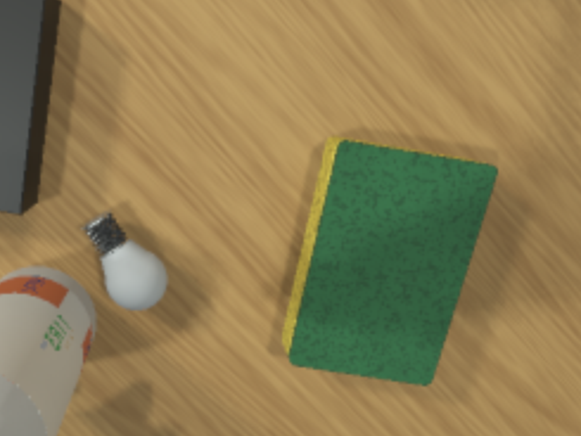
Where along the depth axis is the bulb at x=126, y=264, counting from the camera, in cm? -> 25.1
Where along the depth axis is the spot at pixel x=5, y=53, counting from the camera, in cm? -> 21.8
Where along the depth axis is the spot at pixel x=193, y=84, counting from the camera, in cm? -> 26.3
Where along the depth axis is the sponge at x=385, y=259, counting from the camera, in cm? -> 27.0
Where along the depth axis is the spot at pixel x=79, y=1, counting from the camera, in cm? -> 24.5
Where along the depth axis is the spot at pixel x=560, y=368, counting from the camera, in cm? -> 33.2
